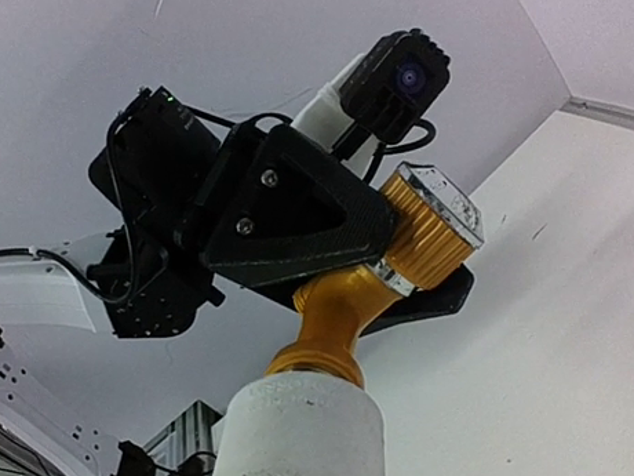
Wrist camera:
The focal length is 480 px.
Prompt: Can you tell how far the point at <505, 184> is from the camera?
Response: 23.7 inches

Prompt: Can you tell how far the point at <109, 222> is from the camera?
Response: 22.4 inches

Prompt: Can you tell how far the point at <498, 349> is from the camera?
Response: 17.1 inches

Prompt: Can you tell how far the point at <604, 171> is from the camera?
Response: 19.0 inches

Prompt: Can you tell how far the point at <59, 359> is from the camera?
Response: 24.5 inches

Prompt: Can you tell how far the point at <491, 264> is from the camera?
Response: 20.5 inches

